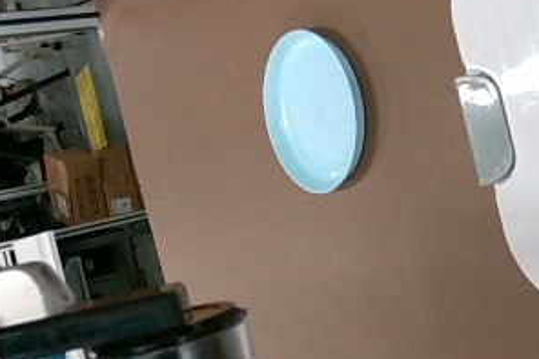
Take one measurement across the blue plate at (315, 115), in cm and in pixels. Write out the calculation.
Real size ≈ 18.2 cm
Edges: (313, 33), (313, 192)
Size in pixels = 192 - 33 = 159 px
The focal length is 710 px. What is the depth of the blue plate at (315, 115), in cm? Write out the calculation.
Distance = focal length · real size / size in pixels = 710 · 18.2 / 159 = 81.3 cm
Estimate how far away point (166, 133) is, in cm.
119.8
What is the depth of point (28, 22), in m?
1.294
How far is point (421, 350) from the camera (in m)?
0.746
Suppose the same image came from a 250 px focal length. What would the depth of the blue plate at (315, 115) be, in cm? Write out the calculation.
Distance = focal length · real size / size in pixels = 250 · 18.2 / 159 = 28.6 cm
